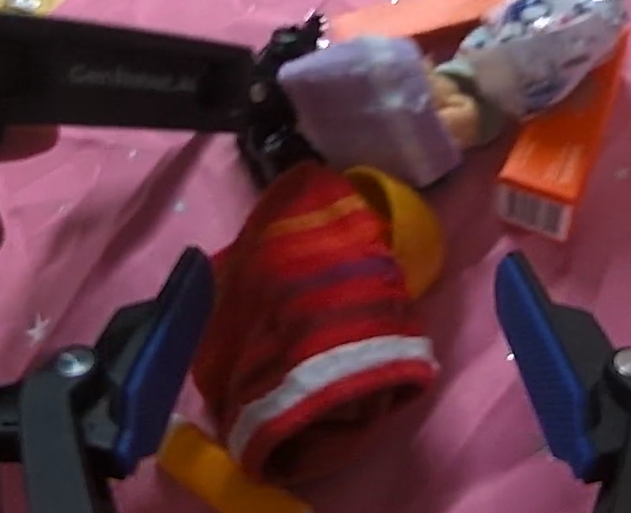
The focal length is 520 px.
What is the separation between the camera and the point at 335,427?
12.3cm

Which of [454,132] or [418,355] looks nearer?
[418,355]

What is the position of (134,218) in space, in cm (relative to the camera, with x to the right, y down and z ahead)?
(-7.3, -1.3, 20.0)

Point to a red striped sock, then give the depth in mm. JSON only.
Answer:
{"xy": [329, 330], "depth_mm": 114}

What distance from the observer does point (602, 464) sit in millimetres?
65

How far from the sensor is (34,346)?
17.8 centimetres

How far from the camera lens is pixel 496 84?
0.474ft

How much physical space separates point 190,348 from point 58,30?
6.5 centimetres

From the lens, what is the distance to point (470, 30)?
187mm

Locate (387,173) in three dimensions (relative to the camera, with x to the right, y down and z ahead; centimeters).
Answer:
(2.1, -2.4, 14.8)

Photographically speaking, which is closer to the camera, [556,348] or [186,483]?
[556,348]

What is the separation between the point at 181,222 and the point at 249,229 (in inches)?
2.14

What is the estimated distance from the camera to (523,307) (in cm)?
10.1

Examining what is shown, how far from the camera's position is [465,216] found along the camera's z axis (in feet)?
0.545

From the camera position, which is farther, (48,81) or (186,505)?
(186,505)

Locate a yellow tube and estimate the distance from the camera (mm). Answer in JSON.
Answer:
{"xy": [243, 489], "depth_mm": 128}

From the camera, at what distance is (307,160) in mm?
159

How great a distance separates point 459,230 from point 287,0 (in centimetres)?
16.3

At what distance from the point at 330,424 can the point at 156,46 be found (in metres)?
0.093
